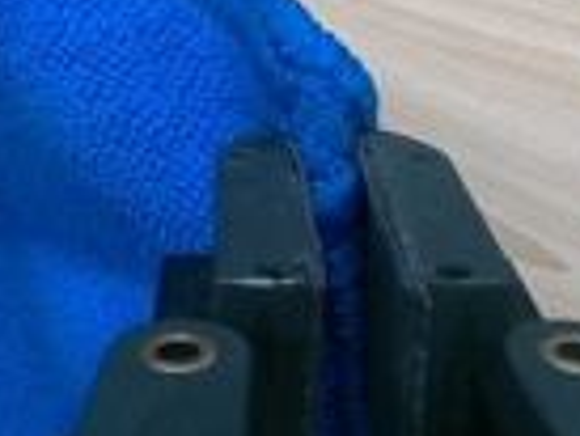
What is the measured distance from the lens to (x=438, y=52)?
0.292 m

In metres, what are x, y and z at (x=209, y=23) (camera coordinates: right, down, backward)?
(-0.010, -0.023, -0.108)

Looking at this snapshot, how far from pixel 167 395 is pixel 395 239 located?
27 millimetres

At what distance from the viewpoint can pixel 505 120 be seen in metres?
0.275

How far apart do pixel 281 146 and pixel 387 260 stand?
2.1cm

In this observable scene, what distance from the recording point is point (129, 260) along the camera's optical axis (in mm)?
121

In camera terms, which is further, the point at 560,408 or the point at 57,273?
the point at 57,273

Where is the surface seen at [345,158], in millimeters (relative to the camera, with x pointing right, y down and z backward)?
(6, -6, -96)

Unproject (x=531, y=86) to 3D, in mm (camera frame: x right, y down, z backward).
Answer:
(73, -40, -282)

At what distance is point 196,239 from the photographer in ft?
0.368

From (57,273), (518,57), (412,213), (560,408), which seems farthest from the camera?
(518,57)

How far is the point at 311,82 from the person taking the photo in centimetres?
9.6

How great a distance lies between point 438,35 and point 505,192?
0.065m

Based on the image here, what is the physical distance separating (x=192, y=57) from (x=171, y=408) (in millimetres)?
57

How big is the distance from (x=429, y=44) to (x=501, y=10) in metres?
0.029

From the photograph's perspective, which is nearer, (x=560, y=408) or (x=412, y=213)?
(x=560, y=408)

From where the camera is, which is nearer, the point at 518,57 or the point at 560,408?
the point at 560,408

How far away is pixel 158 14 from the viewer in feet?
0.367

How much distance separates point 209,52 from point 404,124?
17.4 centimetres

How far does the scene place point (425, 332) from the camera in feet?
0.240

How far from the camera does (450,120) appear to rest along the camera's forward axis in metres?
0.276

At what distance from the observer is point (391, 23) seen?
11.85 inches

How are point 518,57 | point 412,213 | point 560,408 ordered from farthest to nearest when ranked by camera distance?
point 518,57 > point 412,213 > point 560,408
